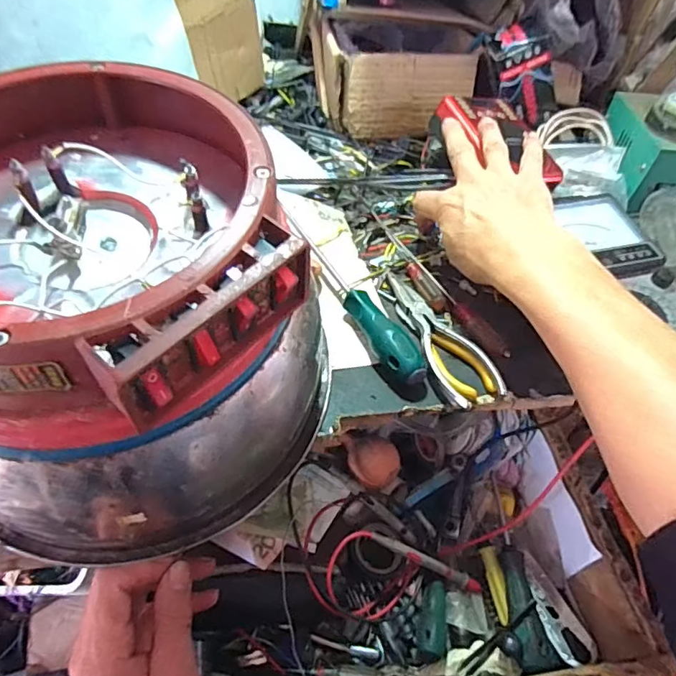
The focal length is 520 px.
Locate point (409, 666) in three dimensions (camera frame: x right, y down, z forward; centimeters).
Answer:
(5.8, 27.9, 44.1)

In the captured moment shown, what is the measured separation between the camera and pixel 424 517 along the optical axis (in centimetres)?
54.0

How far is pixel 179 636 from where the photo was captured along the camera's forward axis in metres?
0.289

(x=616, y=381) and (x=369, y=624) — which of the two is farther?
(x=369, y=624)

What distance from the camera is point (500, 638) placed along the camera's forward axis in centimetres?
43.0

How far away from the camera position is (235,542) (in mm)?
435

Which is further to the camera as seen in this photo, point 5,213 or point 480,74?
point 480,74

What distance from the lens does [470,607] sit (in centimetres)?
46.7

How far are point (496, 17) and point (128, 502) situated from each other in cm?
65.8

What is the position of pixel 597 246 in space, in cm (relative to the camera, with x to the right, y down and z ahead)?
(21.9, -7.8, 46.1)

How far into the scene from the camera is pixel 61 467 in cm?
24.4

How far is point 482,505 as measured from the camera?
51.5 centimetres

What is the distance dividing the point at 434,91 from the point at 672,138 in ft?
0.766

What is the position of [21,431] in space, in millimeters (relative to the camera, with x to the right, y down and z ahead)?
(-145, 43, 226)

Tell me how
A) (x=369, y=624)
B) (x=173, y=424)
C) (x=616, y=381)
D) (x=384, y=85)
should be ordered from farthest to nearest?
(x=384, y=85) → (x=369, y=624) → (x=616, y=381) → (x=173, y=424)

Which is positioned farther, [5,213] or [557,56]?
[557,56]

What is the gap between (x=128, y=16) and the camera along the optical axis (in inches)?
18.55

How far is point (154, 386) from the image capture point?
20.7cm

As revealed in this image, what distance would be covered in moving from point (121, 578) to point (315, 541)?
19.8 cm

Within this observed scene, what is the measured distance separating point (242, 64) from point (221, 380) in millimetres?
486

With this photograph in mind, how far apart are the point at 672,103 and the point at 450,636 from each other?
0.532 metres

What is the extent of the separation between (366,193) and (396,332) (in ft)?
0.696

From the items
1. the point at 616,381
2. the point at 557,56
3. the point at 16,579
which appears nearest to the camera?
the point at 616,381
